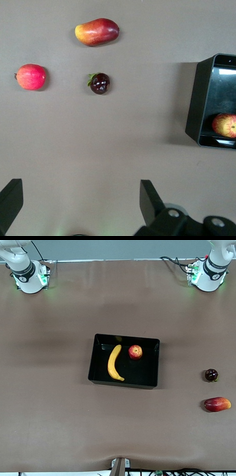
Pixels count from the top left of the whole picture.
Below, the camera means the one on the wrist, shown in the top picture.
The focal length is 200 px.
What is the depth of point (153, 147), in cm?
63.4
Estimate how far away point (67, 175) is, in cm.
65.7
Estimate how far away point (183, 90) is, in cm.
60.5
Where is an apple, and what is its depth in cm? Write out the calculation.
Pixel: (229, 125)
Edge pixels: (228, 113), (228, 138)
Span in pixels = 138 − 113 = 25 px
Physical span ≈ 6.8 cm
Depth = focal length × physical span ÷ span in pixels = 200 × 6.8 ÷ 25 = 54.4 cm
